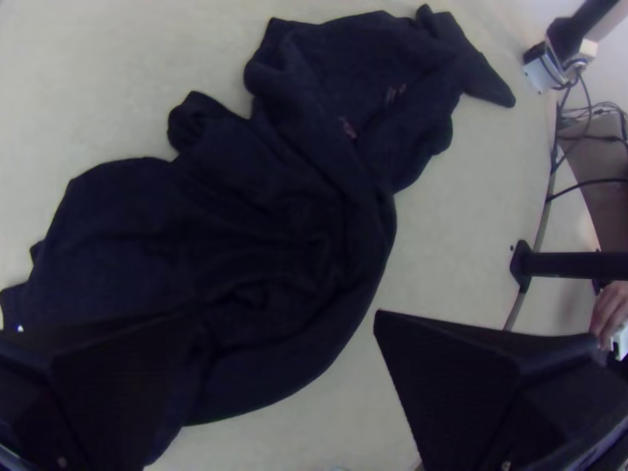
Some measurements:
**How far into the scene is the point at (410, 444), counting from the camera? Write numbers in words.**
ten inches

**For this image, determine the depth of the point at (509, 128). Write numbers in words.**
twelve inches

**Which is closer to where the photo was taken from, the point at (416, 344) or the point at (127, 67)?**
the point at (416, 344)

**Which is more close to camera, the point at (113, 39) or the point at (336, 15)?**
the point at (113, 39)

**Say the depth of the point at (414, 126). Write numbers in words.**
nine inches

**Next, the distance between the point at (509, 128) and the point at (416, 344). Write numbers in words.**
fourteen inches

